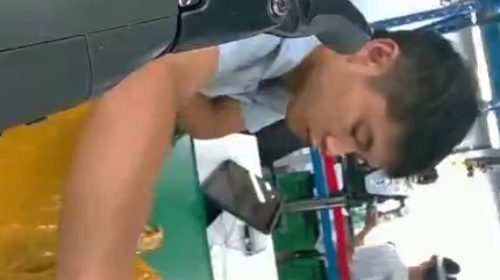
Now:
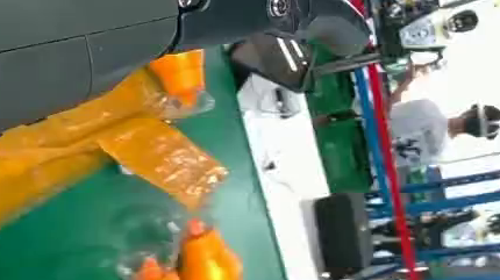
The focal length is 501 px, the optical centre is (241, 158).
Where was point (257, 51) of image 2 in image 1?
[230, 188]
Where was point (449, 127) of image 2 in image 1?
[408, 275]
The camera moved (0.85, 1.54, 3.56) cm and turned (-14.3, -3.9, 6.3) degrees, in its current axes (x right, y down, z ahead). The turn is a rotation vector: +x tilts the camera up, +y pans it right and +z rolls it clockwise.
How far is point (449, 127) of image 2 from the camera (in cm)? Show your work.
Match in image 1: (408, 275)
Lens distortion: small
Corrected for the turn = (408, 275) rotated by (14.3, 3.9, -6.3) degrees = (448, 129)
Disparity in y = 129 − 127 = 2 px, too small to triangulate
Estimated depth ≈ 259.3 cm
